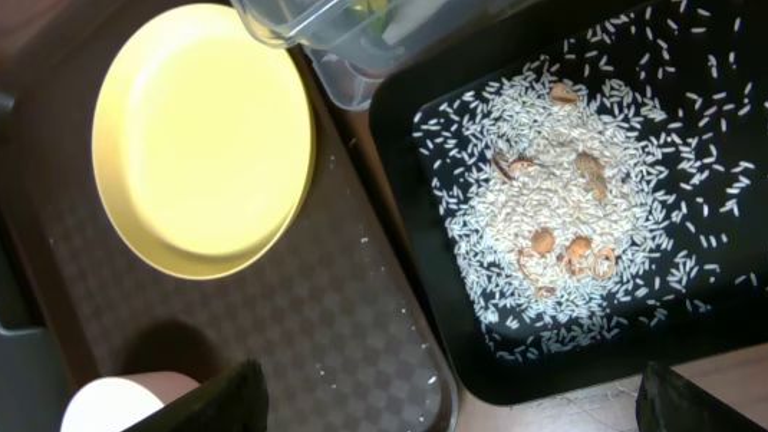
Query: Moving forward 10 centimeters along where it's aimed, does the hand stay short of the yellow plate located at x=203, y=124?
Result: yes
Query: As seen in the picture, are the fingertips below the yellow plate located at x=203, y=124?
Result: yes
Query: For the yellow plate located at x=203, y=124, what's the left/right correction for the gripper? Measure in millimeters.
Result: left 177 millimeters
